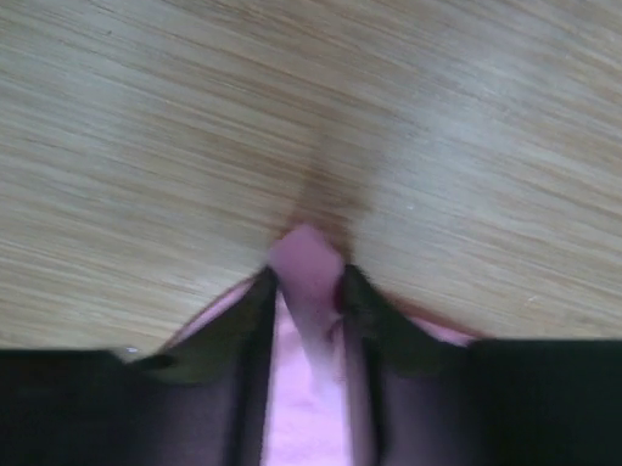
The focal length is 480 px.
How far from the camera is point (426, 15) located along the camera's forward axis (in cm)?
10.7

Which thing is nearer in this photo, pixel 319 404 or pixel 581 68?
pixel 581 68

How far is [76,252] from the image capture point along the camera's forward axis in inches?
5.86

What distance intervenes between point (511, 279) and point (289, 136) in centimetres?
8.7

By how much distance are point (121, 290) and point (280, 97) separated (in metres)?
0.09

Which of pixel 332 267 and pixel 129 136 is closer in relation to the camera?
pixel 129 136

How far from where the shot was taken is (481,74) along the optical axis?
11.5 cm

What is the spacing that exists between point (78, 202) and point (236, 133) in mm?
52

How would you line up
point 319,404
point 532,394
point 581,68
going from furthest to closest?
point 319,404
point 581,68
point 532,394

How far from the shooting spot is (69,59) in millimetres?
113

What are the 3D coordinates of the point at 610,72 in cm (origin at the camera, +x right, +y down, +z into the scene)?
(7.4, -4.0, 11.4)

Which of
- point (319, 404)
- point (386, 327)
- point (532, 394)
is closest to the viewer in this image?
point (532, 394)

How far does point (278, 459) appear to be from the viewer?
210 millimetres

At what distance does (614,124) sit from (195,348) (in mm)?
118

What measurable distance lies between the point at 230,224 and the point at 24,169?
58mm

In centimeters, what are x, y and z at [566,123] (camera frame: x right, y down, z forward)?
(6.7, -2.9, 12.2)

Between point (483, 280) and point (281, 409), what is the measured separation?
92 millimetres

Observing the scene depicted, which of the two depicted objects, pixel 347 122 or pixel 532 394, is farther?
pixel 347 122

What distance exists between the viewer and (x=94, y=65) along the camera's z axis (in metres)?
0.11

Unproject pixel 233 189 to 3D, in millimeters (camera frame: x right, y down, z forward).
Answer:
(-22, -12, 135)

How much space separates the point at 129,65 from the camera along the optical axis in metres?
0.11

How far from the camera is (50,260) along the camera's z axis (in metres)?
0.15

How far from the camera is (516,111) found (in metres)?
0.12
